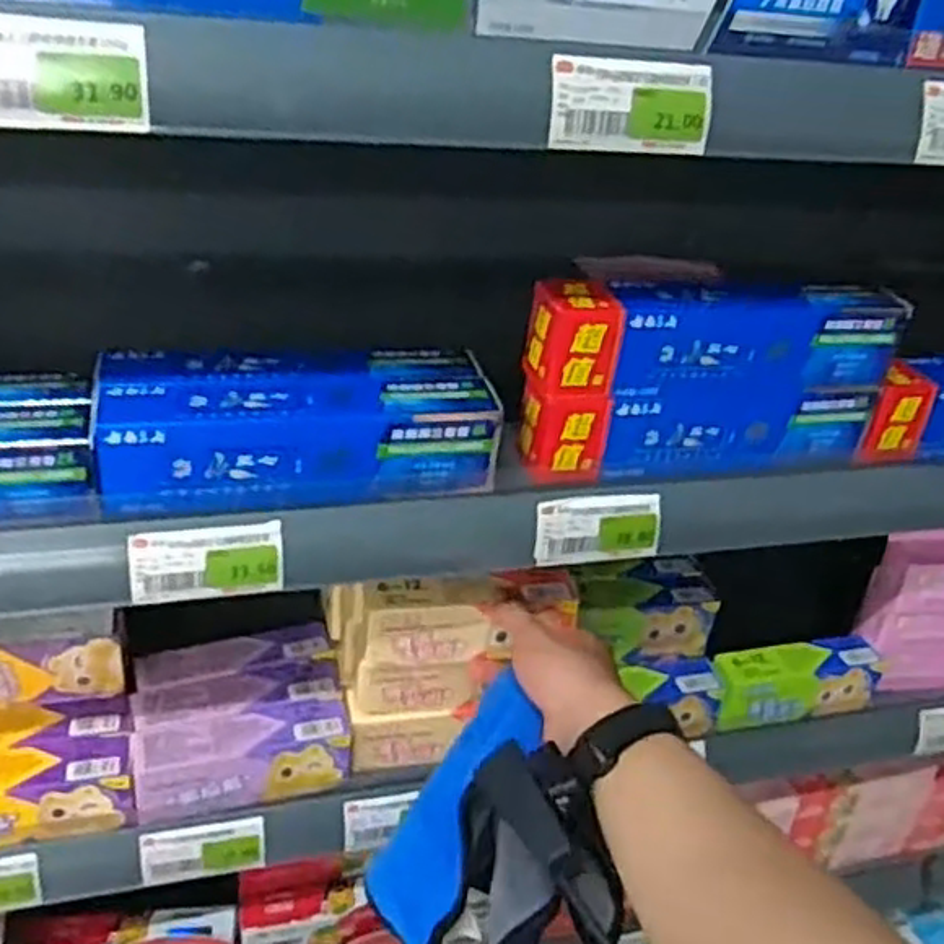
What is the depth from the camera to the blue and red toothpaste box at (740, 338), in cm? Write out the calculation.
Opposite edges: (525, 338), (901, 335)
Physical size across the line of sight ~ 22.7 cm
Apparent size = sqrt((901 - 525)**2 + (338 - 335)**2) = 376 px
Focal length ~ 980 px
Distance = focal length * physical size / apparent size = 980 * 22.7 / 376 = 59.2 cm
